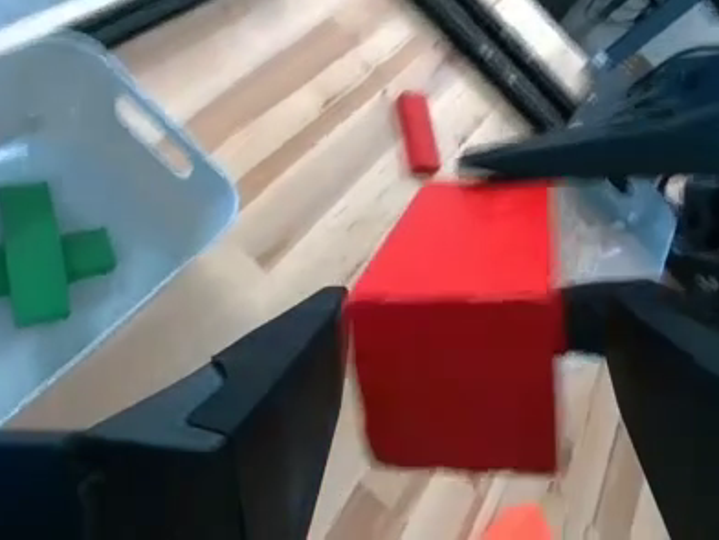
Operator: Please say whether the green block at (32, 239) lies to the right of the robot's hand. Return a boolean.
Robot: False
Operator: Please say whether the white tray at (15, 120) lies to the right of the robot's hand. Return a boolean.
Robot: False
Operator: Which way, up or down in its own camera frame, should the end effector shift to point directly at the red block at (455, 311)?
Robot: Up.
Operator: The red block at (455, 311) sideways from the fingers: how far?
Robot: Left 0.007 meters.
Operator: What forward advance puts the fingertips level with the white tray?
Robot: 0.239 meters.
